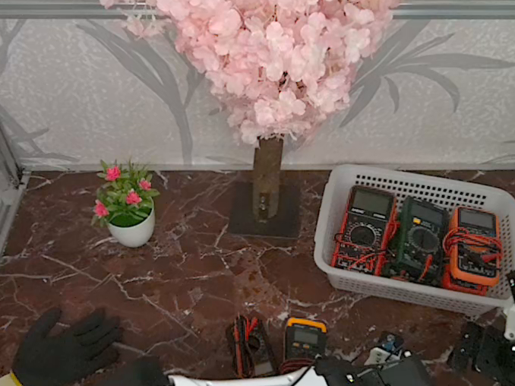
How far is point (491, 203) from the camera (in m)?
1.06
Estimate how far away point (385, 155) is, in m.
1.25
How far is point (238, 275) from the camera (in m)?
1.06
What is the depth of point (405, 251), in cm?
99.6
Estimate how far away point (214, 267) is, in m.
1.07
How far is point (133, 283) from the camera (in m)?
1.05
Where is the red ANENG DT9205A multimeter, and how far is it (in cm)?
(365, 240), 100.1 cm
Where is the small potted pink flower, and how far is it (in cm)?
(127, 194), 100.8 cm
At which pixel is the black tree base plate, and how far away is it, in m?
(287, 219), 1.155 m
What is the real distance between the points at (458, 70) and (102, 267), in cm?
78.9
